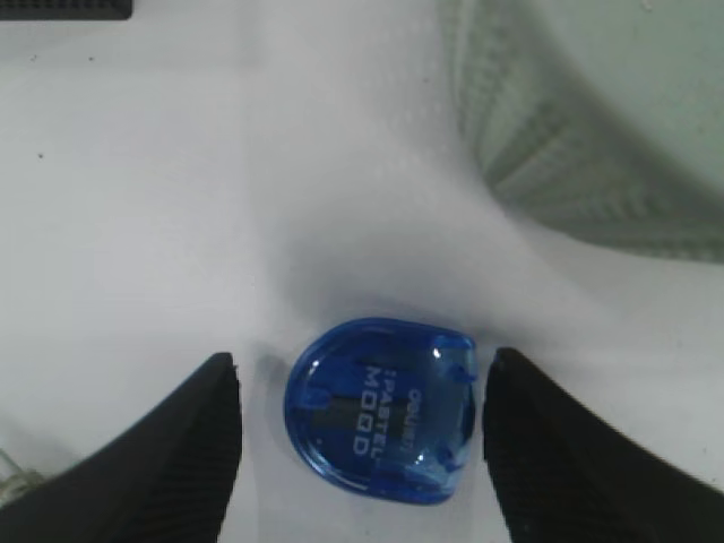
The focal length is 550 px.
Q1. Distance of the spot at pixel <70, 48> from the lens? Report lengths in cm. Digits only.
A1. 14.2

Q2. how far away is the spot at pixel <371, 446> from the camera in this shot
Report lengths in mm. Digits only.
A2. 114

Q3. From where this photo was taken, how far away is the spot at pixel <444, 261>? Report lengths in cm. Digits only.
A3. 13.4

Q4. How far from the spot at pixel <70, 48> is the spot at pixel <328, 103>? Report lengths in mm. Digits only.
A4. 68

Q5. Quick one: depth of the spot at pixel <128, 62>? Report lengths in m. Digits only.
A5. 0.141

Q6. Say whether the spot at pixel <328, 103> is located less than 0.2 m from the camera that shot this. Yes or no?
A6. Yes.

